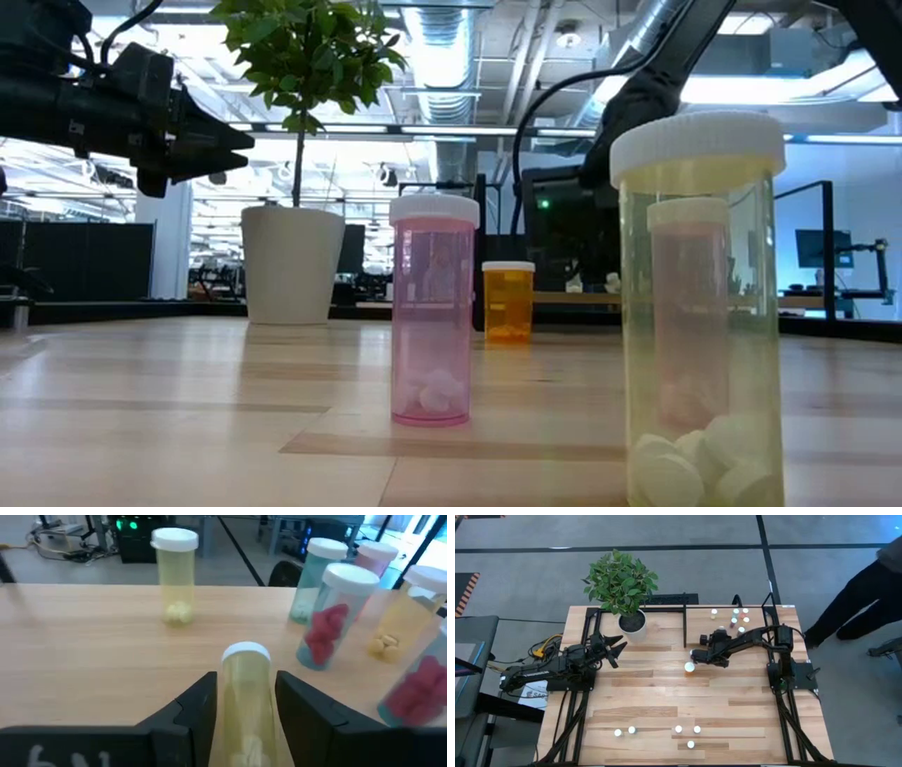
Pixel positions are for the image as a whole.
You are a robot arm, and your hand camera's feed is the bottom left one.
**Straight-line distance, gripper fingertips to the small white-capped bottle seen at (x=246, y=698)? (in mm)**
15 mm

